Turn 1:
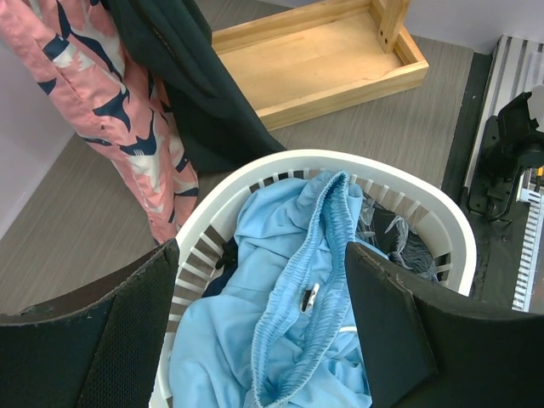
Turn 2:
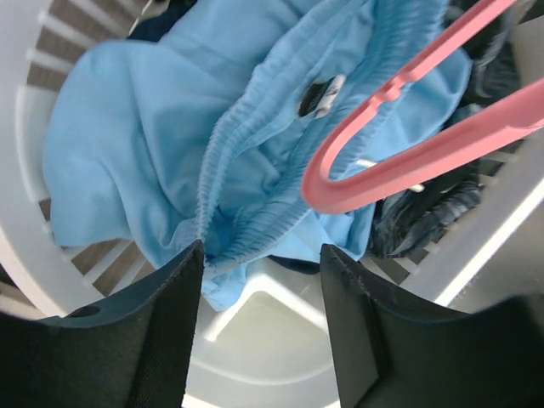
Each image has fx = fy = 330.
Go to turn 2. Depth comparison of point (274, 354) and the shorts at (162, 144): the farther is point (274, 354).
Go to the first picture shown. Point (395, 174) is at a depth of 413 mm.
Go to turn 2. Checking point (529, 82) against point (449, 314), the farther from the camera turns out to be point (529, 82).
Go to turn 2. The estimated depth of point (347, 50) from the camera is 240 mm.
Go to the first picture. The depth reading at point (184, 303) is 452 mm.
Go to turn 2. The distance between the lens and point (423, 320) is 63 mm.
